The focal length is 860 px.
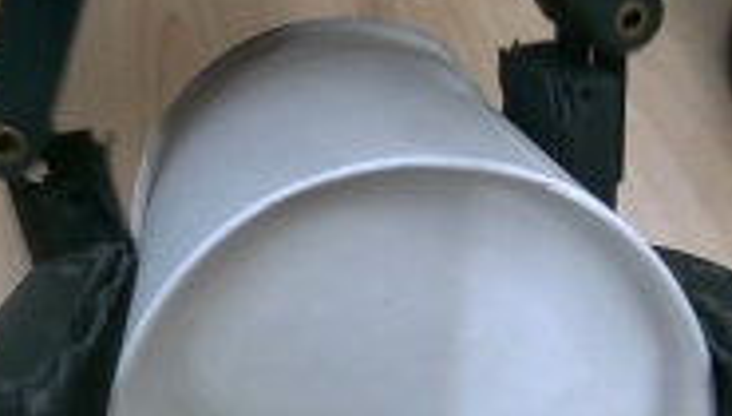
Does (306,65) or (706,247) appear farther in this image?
(706,247)

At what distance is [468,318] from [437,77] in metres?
0.034

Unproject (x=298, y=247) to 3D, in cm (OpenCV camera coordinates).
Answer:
(-0.6, 0.3, 7.0)

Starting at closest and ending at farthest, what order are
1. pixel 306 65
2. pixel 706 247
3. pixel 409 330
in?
1. pixel 409 330
2. pixel 306 65
3. pixel 706 247

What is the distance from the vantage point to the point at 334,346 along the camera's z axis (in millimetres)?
72

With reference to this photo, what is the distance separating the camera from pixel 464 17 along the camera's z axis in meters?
0.243

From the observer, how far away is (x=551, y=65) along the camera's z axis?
0.132 metres

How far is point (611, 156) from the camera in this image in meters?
0.135

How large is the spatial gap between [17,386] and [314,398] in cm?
2.4

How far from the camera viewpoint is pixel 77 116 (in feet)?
0.783

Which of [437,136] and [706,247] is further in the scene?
[706,247]

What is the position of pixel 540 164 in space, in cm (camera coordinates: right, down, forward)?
(1.4, -0.4, 7.3)

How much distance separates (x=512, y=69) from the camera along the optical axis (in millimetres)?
138

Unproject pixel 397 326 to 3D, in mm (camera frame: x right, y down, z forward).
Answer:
(3, 10, 72)

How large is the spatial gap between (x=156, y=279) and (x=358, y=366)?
19 mm

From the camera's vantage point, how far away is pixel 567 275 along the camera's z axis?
73mm

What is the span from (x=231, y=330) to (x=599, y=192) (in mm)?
82

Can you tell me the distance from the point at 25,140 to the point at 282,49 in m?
0.036

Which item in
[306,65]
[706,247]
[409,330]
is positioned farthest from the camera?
[706,247]

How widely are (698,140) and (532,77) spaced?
0.099 meters

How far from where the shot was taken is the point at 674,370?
0.076m

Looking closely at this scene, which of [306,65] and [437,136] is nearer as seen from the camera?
[437,136]

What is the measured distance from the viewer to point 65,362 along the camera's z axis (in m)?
0.071
